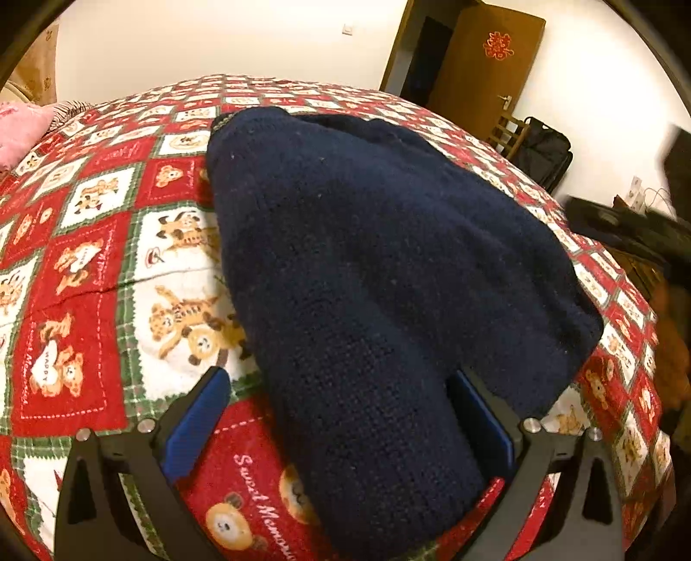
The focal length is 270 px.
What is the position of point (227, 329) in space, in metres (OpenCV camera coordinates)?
(-0.054, 0.017, 0.121)

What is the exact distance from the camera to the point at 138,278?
12.0 centimetres

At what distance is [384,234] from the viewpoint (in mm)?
103

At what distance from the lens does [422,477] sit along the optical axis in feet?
0.199

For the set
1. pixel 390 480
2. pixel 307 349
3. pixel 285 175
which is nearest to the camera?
pixel 390 480

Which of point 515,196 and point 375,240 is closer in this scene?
point 375,240

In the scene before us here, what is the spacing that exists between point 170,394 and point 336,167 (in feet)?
0.411

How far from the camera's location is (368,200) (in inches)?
4.18

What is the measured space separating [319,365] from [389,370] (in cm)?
2.2

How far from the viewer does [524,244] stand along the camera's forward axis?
13.5 centimetres

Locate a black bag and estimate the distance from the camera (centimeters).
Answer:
(543, 152), 131.9 centimeters

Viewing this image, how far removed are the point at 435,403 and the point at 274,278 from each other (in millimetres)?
72

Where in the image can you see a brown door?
(484, 65)

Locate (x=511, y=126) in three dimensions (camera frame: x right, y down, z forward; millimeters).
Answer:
(1504, -1461, 1574)

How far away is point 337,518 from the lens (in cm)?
6.2

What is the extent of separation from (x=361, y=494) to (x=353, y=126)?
0.854ft

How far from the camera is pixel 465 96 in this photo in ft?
5.787

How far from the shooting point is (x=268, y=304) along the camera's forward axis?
0.091m

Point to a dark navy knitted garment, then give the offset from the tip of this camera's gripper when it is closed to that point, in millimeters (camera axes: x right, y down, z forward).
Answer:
(370, 268), offset (12, -45, -33)

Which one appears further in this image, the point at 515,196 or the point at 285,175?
the point at 515,196
